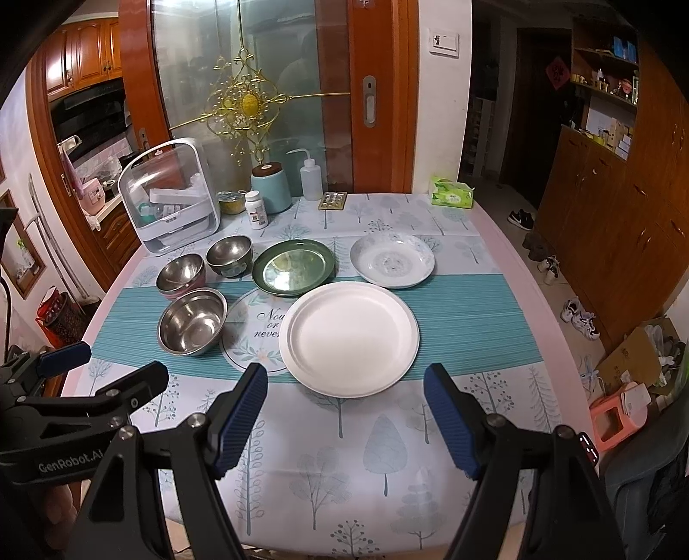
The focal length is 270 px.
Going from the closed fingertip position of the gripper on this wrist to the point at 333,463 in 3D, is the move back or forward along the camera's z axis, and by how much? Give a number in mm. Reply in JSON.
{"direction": "forward", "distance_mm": 168}

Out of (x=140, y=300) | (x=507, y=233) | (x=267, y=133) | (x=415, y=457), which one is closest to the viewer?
(x=415, y=457)

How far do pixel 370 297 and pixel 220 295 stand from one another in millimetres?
276

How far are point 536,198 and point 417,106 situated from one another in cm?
254.5

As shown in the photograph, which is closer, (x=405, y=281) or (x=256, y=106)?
(x=405, y=281)

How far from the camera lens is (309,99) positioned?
0.60 metres

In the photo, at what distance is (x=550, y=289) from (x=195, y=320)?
1994mm

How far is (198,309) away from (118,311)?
29.7cm

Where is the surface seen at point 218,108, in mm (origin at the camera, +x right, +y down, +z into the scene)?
(-389, -579, 586)

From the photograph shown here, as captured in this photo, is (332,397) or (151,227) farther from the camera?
(151,227)

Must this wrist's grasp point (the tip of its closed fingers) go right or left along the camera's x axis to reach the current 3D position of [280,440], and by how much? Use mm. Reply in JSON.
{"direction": "left", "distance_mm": 92}

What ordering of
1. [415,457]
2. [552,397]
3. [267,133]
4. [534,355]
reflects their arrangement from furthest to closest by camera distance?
[267,133], [534,355], [552,397], [415,457]

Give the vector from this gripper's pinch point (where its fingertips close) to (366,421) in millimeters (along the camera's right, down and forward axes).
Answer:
(28, 137, 208)

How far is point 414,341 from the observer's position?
1.314ft

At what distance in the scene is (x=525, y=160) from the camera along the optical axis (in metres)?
2.22

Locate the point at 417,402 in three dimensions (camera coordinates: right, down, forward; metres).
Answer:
(0.105, 0.154, 0.351)

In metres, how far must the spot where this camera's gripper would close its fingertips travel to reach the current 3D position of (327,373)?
0.27

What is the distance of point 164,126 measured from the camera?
22.30 inches

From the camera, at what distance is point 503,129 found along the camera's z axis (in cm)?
224.9

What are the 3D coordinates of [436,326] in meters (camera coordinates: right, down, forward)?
(0.159, 0.052, 0.440)

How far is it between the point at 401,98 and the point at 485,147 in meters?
2.77

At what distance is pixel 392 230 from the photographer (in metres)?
0.64

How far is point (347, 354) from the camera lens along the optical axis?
0.41 meters

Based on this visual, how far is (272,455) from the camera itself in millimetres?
303

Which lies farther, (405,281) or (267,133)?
(267,133)

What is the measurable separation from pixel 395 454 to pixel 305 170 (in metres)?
0.72

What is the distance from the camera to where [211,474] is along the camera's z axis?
6.3 centimetres
